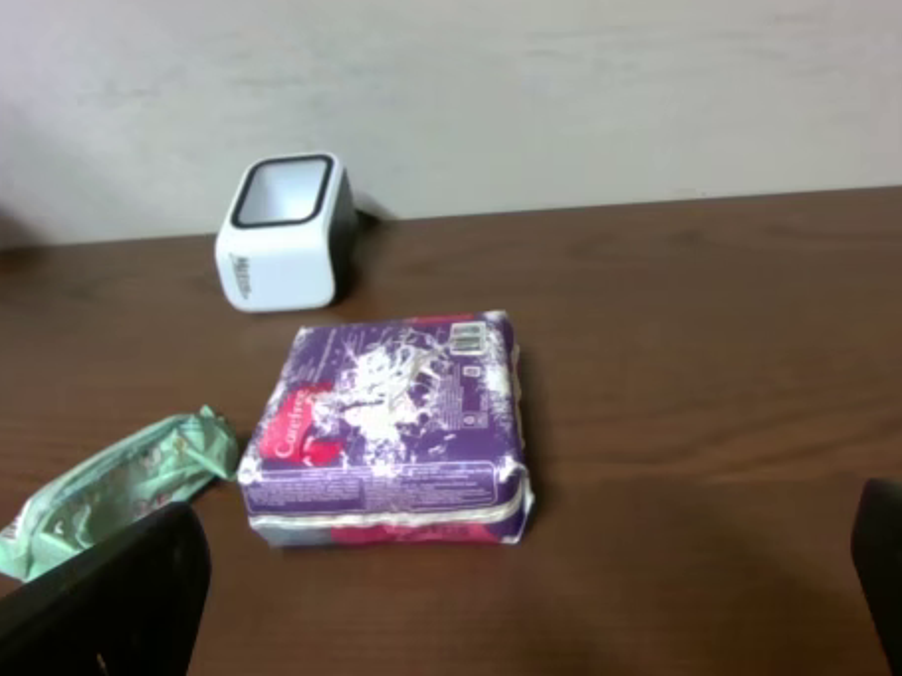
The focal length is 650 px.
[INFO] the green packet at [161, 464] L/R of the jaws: left
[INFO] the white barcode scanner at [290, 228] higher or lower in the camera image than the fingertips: higher
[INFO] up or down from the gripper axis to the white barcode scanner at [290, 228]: down
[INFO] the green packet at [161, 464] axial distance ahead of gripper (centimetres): 20
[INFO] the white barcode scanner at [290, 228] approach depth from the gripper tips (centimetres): 38
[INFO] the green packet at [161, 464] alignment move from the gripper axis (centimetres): left 19; down 14
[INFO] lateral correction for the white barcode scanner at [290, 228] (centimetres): left 17
